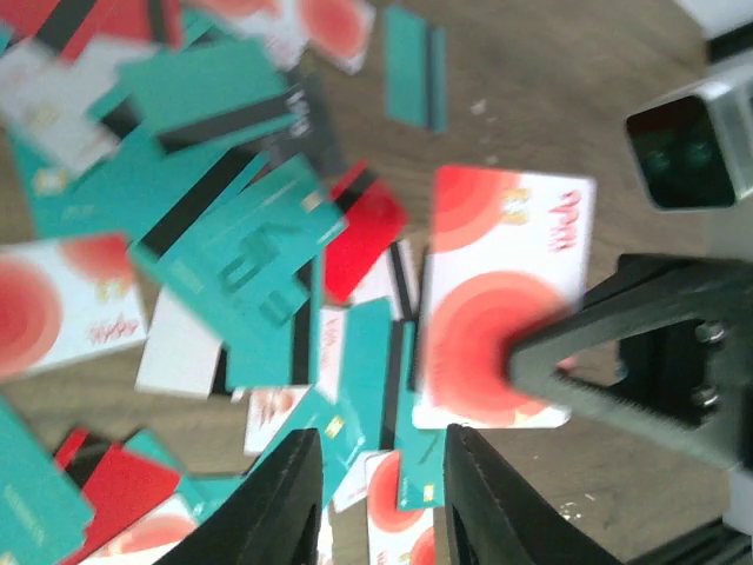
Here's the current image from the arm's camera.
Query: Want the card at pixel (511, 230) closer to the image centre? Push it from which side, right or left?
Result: Right.
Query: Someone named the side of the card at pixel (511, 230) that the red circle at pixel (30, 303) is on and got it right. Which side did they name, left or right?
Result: Left.
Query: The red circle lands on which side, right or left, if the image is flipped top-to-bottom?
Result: Left.
